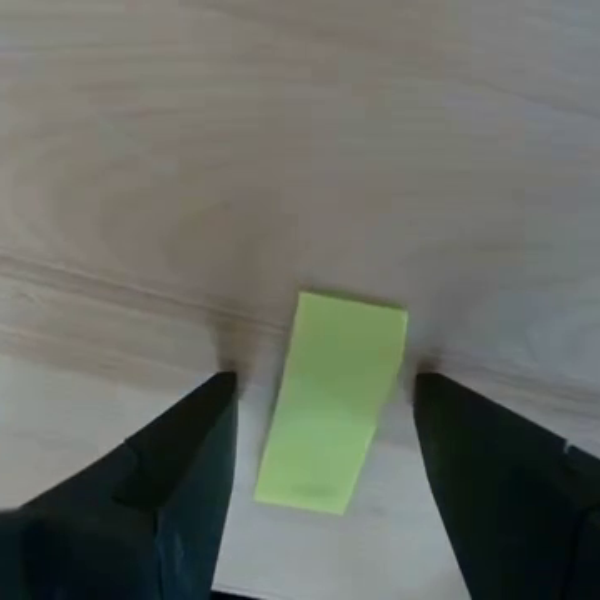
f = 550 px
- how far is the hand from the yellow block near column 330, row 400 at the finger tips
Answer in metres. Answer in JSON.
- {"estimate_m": 0.004}
